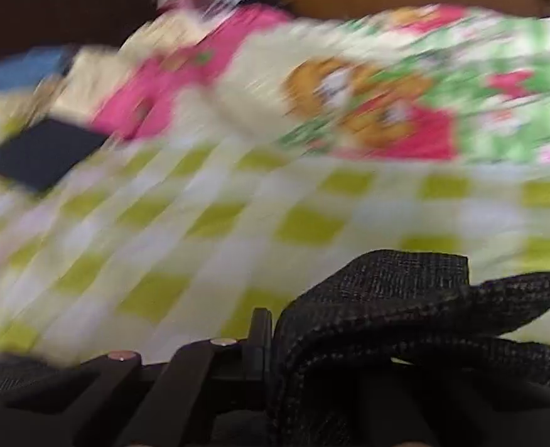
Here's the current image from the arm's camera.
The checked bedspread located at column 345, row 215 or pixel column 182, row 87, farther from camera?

It's pixel column 182, row 87.

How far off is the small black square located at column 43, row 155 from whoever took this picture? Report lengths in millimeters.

732 millimeters.

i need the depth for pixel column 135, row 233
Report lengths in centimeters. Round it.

Roughly 50 centimeters.

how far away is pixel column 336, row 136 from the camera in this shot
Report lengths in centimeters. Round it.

64 centimeters, roughly.

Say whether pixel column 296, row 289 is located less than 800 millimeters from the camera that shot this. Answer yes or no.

yes

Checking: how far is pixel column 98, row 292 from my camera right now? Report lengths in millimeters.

About 428 millimeters from the camera.

